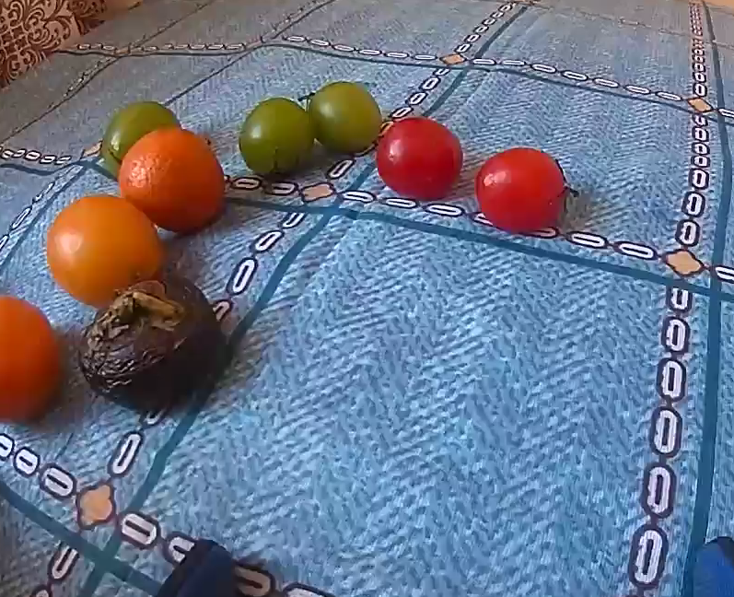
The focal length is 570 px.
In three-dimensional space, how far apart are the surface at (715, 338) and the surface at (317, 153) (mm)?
162 millimeters
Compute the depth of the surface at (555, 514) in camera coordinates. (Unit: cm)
10.9 centimeters
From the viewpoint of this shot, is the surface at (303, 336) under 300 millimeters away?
yes
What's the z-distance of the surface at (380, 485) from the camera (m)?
0.120 meters
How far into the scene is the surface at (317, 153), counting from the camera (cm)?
22.5 centimeters
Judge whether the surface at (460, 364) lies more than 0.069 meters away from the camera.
yes
